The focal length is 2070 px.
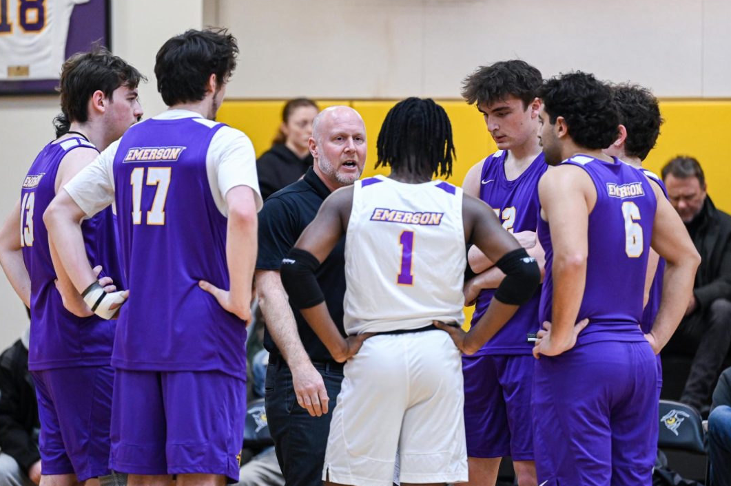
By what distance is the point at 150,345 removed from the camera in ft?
22.4

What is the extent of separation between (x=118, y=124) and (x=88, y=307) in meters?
1.12

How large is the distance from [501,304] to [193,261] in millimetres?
1058

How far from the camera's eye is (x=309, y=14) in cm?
1694

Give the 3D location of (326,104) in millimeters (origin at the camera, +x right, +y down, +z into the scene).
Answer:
(-309, -1111, 16546)

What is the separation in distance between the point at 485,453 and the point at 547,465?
1.09 metres

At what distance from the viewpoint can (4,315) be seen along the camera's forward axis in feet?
49.9

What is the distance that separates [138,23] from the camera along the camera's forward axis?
48.5ft

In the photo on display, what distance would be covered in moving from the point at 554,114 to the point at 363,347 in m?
1.41

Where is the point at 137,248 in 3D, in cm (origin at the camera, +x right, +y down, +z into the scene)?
(-76, 2, 693)

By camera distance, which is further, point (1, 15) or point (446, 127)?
point (1, 15)

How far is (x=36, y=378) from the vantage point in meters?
8.17

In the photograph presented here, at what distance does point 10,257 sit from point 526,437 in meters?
2.35

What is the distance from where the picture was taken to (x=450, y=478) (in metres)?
6.74

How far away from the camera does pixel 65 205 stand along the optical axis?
7.37 metres

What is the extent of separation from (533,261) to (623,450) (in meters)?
0.87

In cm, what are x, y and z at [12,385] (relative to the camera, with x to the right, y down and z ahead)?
(-203, 82, 1189)

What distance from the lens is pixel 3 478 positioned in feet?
37.9

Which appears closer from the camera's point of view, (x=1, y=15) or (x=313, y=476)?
(x=313, y=476)

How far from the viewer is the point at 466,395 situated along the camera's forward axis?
27.8ft
